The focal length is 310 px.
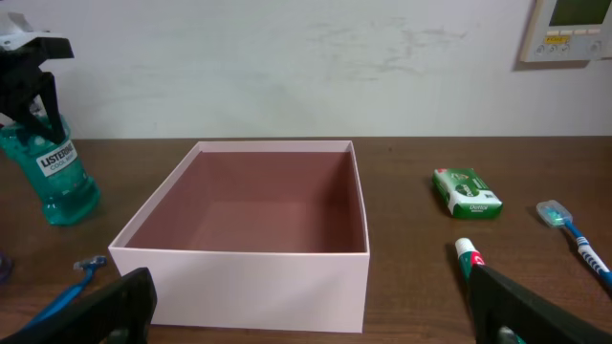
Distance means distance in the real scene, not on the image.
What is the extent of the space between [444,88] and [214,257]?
531 millimetres

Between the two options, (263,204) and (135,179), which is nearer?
(263,204)

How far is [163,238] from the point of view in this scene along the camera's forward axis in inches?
11.94

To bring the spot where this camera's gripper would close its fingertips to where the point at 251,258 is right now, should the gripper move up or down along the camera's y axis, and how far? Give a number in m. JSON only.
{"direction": "down", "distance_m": 0.026}

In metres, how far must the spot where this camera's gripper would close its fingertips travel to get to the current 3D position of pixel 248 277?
0.144

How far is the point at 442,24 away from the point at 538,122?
11.08 inches

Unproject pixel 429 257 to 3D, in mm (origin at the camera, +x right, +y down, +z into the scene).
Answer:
(136, 93, 332)

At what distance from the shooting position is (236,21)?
0.541m

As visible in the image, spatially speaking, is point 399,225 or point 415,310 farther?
point 399,225

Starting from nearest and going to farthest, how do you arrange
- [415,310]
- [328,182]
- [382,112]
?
[415,310] < [328,182] < [382,112]

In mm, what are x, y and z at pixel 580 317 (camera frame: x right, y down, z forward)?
(239, 127, 266)

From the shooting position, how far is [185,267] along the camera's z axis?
8.90 inches

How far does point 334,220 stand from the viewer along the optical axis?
39.2 centimetres

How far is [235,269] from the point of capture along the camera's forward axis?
223mm

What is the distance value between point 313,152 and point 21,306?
1.094 ft

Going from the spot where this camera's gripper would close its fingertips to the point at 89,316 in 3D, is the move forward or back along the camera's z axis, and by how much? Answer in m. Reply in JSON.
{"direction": "back", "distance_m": 0.027}

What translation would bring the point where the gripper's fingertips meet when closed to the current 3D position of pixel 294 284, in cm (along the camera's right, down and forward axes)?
(-0.7, 4.8, 13.2)

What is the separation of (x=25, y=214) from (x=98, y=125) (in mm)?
280

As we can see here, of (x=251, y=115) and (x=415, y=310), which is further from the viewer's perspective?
(x=251, y=115)

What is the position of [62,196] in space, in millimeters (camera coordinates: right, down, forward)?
(-305, 32, 389)

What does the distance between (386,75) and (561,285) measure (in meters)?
0.410

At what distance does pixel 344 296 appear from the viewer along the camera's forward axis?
0.231m

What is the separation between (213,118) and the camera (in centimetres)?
63.2

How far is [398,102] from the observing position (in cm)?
59.6

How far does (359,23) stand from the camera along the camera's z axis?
0.533m

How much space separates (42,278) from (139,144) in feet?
1.151

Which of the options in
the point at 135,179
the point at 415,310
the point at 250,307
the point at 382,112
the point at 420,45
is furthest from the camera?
the point at 382,112
